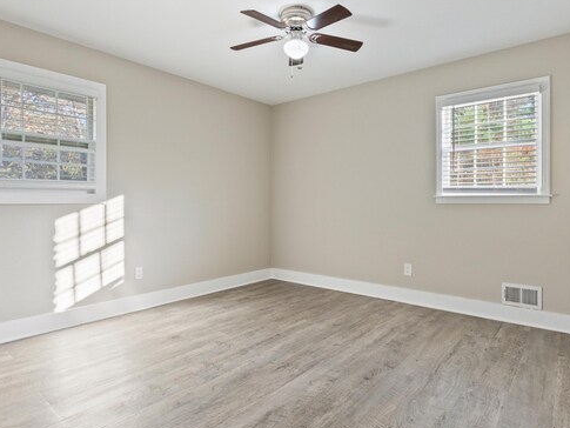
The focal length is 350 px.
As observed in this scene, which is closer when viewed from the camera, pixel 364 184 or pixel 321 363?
pixel 321 363

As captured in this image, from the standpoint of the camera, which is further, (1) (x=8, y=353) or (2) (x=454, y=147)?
(2) (x=454, y=147)

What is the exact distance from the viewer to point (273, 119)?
5.35 metres

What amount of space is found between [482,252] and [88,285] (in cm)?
386

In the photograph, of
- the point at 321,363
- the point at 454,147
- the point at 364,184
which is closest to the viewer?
the point at 321,363

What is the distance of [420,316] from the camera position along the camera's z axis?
348 cm

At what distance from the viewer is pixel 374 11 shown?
8.77 feet

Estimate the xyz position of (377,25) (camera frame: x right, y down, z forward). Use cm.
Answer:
(78, -158, 288)

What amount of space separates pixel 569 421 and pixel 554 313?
1.57 meters

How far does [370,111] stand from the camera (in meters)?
4.25

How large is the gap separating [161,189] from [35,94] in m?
1.43

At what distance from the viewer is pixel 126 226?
373cm

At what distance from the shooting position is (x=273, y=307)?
3864 millimetres

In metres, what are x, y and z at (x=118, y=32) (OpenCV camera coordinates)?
(-1.46, -1.59, 3.09)

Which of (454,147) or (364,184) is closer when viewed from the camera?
(454,147)

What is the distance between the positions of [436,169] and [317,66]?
170 centimetres

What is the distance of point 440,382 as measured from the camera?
87.1 inches

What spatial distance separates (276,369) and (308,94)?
11.8 ft

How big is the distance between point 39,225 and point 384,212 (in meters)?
3.50

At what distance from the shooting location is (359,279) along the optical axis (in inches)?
174

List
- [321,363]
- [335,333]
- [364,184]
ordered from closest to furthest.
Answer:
[321,363], [335,333], [364,184]

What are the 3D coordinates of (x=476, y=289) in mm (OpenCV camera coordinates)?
(1924, 758, 3502)

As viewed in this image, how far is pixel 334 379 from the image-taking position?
2272 mm
